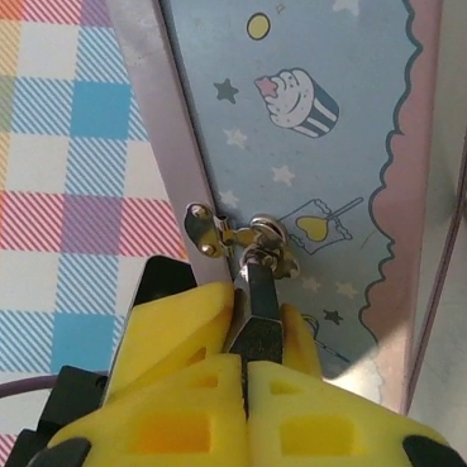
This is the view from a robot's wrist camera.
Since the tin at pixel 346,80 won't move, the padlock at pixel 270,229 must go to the right in the image to meet it.
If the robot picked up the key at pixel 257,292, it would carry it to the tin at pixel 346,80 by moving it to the right in the frame.
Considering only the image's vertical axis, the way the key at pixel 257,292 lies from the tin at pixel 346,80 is down.
